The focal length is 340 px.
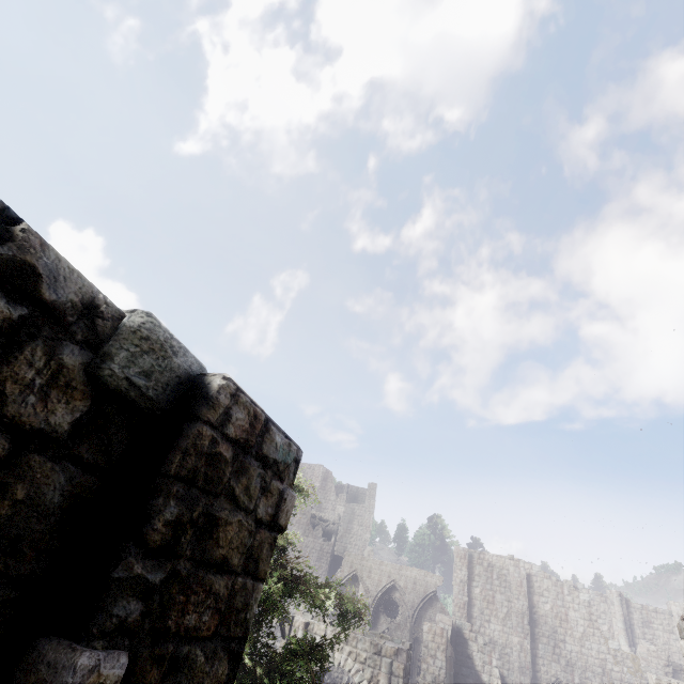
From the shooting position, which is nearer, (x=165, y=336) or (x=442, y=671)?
(x=165, y=336)

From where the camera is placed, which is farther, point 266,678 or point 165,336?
point 266,678

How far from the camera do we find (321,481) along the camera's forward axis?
197ft

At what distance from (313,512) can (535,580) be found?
31.9 metres

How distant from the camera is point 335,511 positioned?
57312mm

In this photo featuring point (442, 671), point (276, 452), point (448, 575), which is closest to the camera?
point (276, 452)

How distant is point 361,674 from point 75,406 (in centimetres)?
2132

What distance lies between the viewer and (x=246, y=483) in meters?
2.36

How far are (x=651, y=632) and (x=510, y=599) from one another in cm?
1553

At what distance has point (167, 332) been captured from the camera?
2.07 metres

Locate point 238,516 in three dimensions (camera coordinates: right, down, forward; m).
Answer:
(-0.69, 1.16, 2.28)

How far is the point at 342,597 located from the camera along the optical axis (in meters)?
7.90

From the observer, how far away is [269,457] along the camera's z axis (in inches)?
103

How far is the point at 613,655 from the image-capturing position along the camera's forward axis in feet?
88.5

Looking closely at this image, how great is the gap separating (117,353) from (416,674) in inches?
1633

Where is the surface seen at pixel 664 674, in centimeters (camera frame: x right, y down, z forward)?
(2388, 2467, 2534)

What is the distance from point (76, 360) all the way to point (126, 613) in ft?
3.91

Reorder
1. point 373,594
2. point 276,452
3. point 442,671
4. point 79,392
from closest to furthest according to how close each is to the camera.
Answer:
point 79,392 → point 276,452 → point 442,671 → point 373,594

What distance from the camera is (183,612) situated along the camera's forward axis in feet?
6.05

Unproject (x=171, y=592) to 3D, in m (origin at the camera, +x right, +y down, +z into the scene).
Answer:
(-0.89, 1.30, 1.78)

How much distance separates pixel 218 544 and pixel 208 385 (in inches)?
38.4

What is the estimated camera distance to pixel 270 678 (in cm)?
670
